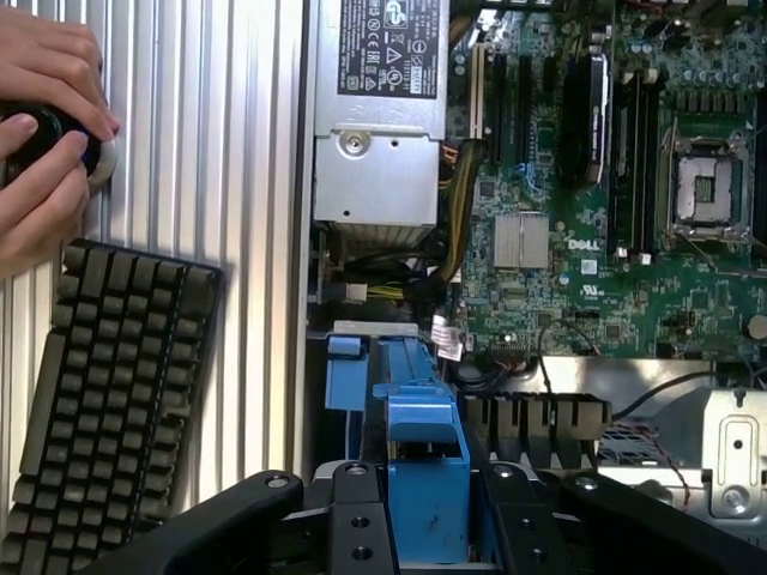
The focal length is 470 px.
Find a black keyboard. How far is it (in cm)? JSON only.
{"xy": [126, 352], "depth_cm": 37.2}
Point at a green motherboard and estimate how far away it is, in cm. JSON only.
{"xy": [608, 258], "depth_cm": 39.2}
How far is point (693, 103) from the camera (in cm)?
38.6
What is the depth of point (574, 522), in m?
0.095
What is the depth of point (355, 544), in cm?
7.8
